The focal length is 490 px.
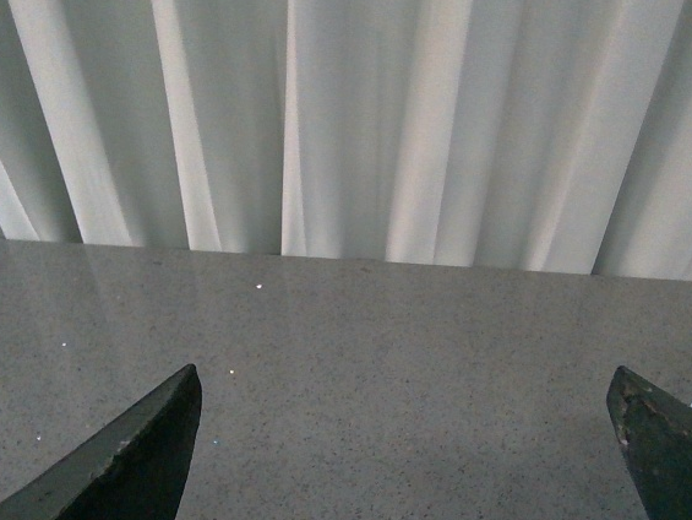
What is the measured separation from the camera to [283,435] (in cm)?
41.5

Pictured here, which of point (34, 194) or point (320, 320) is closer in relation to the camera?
point (320, 320)

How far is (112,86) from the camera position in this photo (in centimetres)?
60.7

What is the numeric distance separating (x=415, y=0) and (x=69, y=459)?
56.6cm

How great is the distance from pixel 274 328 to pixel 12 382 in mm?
259

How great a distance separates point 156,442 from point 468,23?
53.4cm

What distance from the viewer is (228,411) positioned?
0.439 metres

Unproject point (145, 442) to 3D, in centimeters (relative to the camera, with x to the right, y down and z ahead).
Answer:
(-3.1, 2.8, 7.5)

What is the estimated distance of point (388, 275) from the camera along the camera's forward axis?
655 mm

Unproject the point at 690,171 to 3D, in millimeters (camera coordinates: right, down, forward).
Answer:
(407, -105, 570)

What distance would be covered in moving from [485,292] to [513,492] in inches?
11.50

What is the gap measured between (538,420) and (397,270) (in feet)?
0.946

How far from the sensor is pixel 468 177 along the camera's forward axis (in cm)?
61.1

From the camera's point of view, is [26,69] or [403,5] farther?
[26,69]

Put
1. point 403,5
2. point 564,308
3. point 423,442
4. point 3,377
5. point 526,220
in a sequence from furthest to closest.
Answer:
1. point 526,220
2. point 564,308
3. point 403,5
4. point 3,377
5. point 423,442

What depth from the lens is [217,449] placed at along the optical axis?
0.402 m

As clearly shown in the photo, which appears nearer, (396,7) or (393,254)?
(396,7)

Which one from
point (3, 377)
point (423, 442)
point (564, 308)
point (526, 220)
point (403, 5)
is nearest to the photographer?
point (423, 442)

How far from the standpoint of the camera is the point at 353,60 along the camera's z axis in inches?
22.37

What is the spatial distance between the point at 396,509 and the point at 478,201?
1.316ft

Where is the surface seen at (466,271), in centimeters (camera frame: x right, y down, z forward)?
(16.5, 1.6, 66.7)

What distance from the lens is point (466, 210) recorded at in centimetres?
63.8

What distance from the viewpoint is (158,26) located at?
1.751 feet
